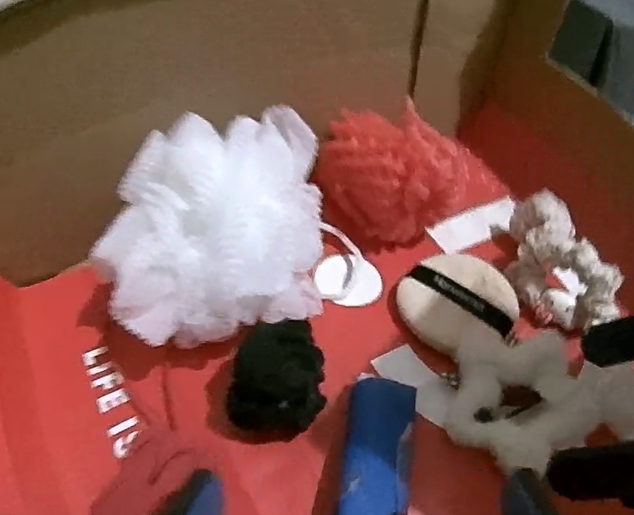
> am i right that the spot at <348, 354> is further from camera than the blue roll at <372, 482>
yep
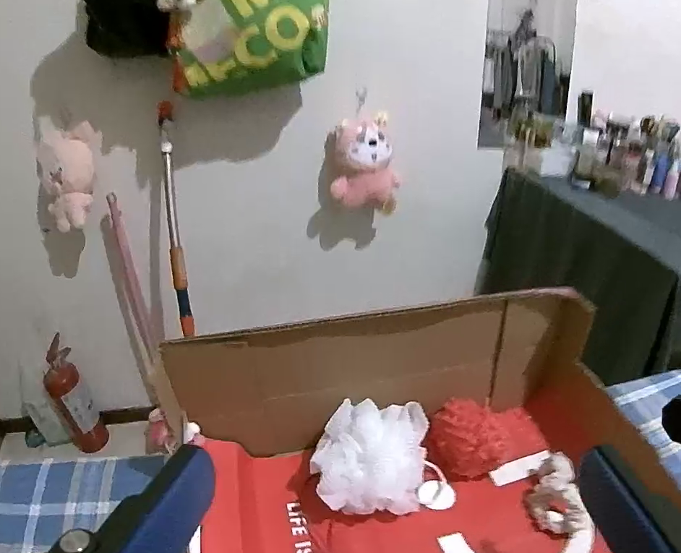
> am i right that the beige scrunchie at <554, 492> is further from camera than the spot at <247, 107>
nope
